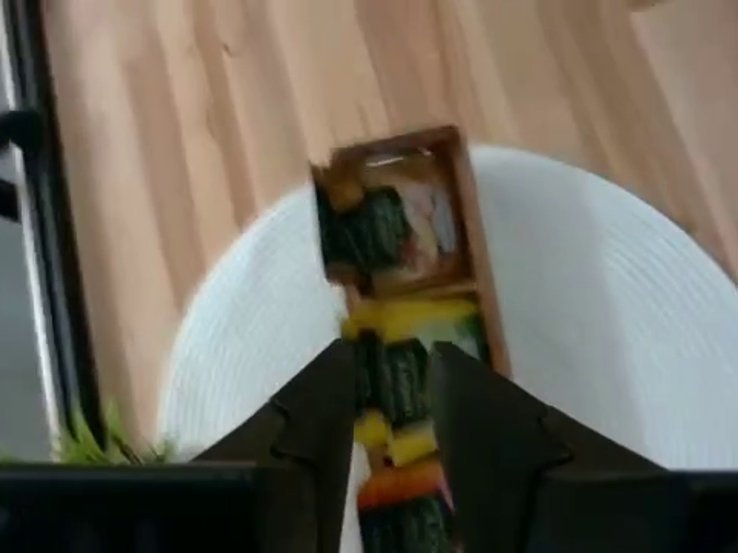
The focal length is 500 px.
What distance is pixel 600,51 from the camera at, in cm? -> 31.7 cm
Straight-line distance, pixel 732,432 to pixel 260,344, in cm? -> 27.6 cm
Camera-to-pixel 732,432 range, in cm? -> 27.1 cm
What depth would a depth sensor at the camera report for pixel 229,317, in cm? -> 33.0 cm
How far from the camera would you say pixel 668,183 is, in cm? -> 29.8 cm
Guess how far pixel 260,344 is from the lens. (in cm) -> 32.3 cm
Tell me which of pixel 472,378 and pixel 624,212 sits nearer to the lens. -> pixel 472,378
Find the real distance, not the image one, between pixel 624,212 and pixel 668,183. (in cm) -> 3.1 cm
